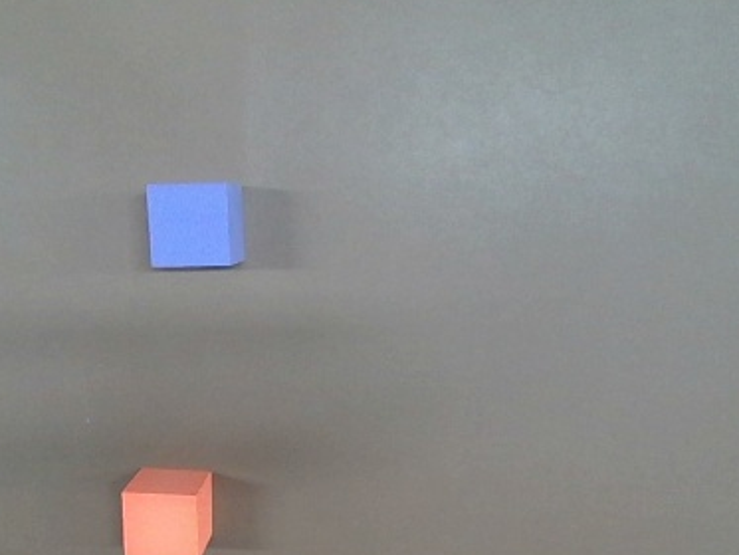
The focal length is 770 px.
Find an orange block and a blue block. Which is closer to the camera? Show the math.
Orange block: pixel (165, 502), depth: about 61.4 cm
Blue block: pixel (195, 217), depth: about 55.7 cm
Depths: 55.7 < 61.4
Answer: blue block
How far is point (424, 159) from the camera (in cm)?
59.0
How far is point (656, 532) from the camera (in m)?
0.65
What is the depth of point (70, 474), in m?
0.68
